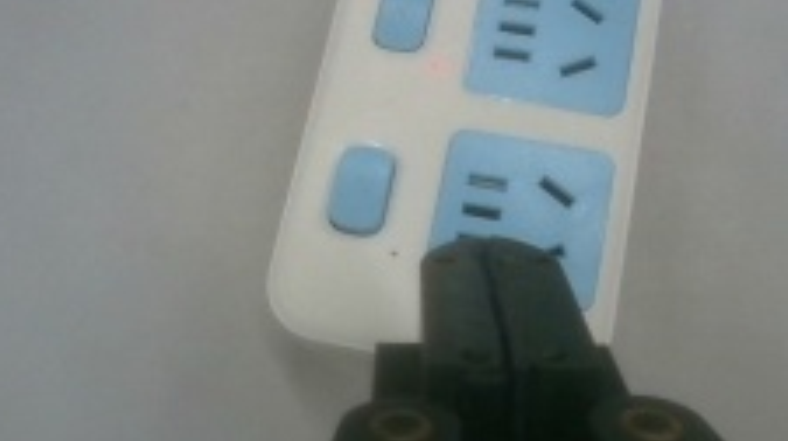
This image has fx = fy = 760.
In real life, the blue switch button at pixel 369,166 is about 1.8 centimeters long.
To fit around the blue switch button at pixel 369,166, the fingers should spread 1.2 centimeters.
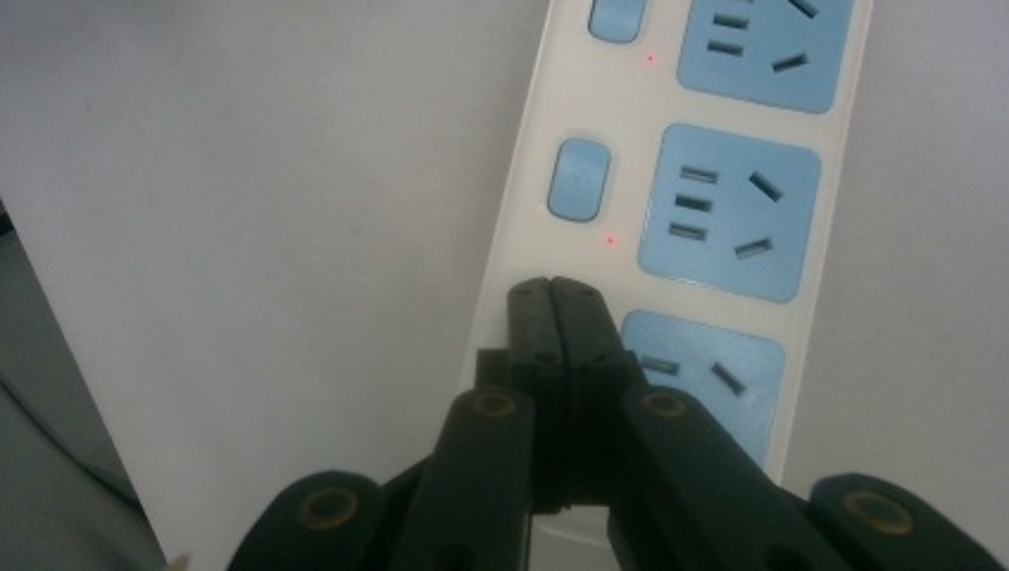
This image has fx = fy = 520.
In real life, the blue switch at pixel 579,170 is about 1.8 centimeters long.
To fit around the blue switch at pixel 579,170, the fingers should spread 1.0 centimeters.
